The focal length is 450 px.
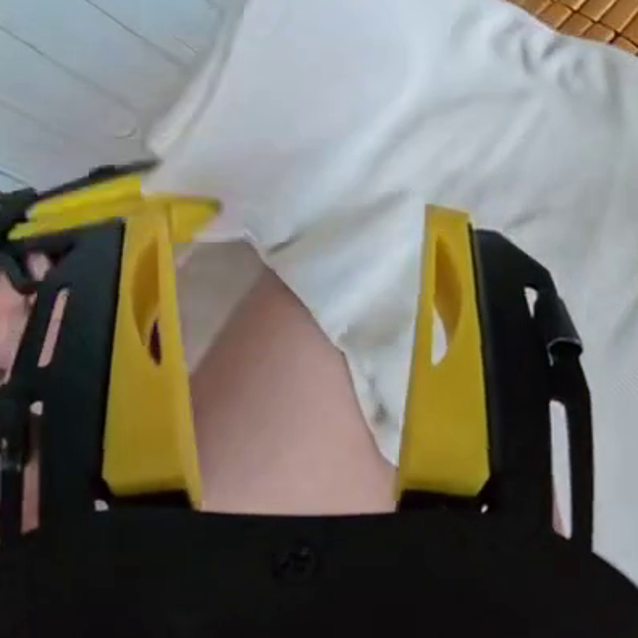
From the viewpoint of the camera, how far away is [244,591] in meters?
0.05

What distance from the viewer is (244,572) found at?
5.1 cm

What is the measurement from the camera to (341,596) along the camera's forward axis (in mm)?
50

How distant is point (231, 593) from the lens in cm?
4.9

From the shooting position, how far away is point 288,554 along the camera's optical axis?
0.05 metres

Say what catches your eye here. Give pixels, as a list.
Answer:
- pants (570,175)

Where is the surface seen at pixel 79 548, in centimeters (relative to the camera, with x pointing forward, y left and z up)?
(5.1, 2.9, -3.1)

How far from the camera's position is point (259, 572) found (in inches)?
2.01

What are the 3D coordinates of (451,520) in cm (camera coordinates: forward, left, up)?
(5.5, -1.7, -2.6)

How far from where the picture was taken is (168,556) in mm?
51

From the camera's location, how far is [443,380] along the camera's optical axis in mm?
79
